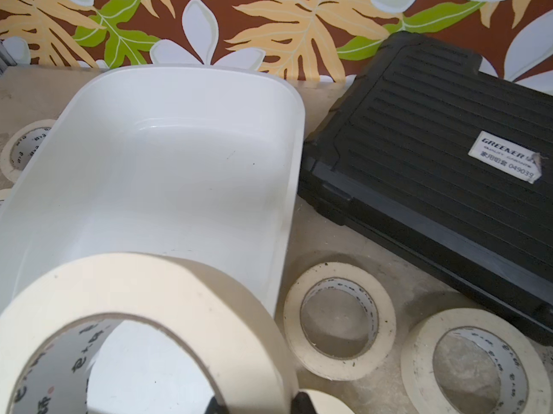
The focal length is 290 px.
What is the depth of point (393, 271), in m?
0.35
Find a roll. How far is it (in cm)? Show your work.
Position in the image: (332, 275)
Edge pixels: (283, 321), (395, 321)
Span in pixels = 395 - 283 = 112 px
Physical span: about 11.5 cm
Depth = focal length * physical span / span in pixels = 290 * 11.5 / 112 = 29.8 cm
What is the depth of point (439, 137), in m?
0.33
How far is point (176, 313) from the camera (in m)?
0.09
